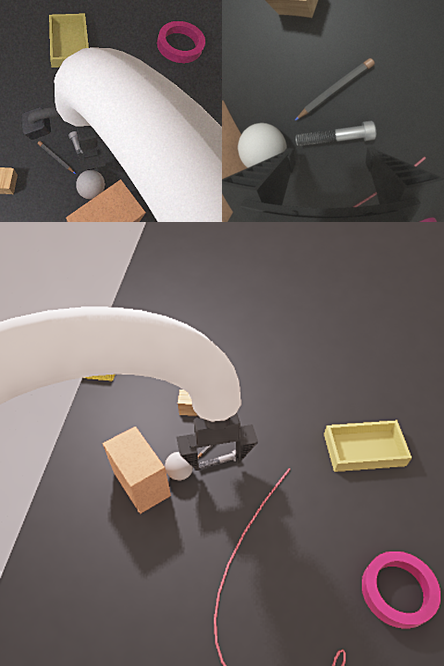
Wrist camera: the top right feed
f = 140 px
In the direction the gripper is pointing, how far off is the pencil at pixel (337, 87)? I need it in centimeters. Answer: About 1.5 centimeters, forward only.
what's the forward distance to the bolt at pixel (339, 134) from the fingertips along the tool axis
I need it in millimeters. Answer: About 9 millimeters along the axis.
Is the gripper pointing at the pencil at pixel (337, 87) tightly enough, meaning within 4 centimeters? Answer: no
